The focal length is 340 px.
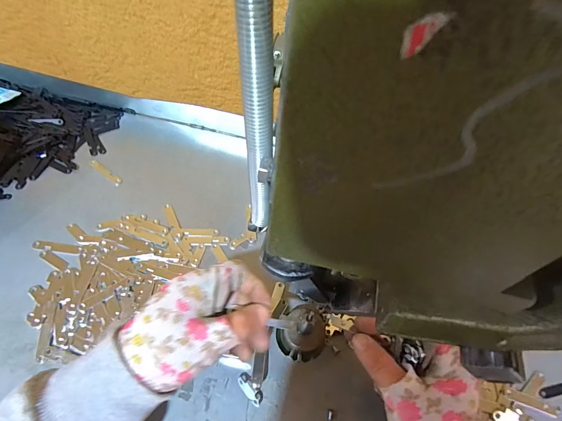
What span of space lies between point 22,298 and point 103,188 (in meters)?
0.142

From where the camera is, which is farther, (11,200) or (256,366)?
(11,200)

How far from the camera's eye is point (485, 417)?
301mm

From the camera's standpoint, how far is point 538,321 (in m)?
0.126

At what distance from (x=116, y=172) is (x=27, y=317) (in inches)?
7.27

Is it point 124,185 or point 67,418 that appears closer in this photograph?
point 67,418

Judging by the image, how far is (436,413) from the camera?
222mm

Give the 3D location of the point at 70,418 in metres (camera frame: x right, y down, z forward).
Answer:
(-0.126, 0.125, 0.200)

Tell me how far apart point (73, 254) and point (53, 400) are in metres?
0.189

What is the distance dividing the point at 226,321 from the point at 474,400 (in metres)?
0.179

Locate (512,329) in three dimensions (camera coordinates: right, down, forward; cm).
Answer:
(9.0, 4.6, 13.2)

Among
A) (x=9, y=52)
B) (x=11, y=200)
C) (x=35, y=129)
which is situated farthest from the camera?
(x=9, y=52)

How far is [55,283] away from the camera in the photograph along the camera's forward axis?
0.338m

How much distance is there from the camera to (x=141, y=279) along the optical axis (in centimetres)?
34.8

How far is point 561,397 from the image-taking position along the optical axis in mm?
319

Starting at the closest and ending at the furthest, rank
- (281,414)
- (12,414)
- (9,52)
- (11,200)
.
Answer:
(12,414), (281,414), (11,200), (9,52)

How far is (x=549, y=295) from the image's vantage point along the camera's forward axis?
0.420ft

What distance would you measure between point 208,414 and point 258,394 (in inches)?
1.81

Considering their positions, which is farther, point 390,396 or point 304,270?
point 390,396

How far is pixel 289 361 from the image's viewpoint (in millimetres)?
321

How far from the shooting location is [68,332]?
1.027 feet

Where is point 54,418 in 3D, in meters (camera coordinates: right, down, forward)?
(-0.135, 0.125, 0.199)

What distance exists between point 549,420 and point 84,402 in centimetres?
38.8
